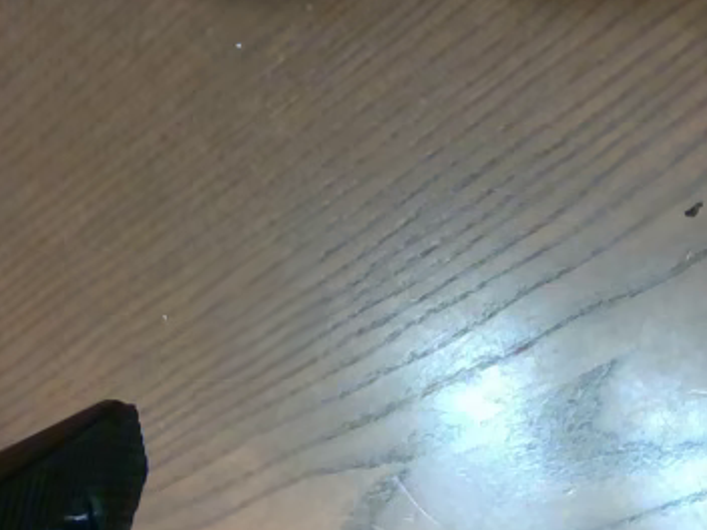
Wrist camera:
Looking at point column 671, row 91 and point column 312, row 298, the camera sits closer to point column 671, row 91.
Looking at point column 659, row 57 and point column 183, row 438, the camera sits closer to point column 659, row 57.
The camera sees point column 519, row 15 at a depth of 16.0 centimeters.
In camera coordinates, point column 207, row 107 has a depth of 18.8 centimeters.
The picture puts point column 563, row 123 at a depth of 16.6 centimeters.
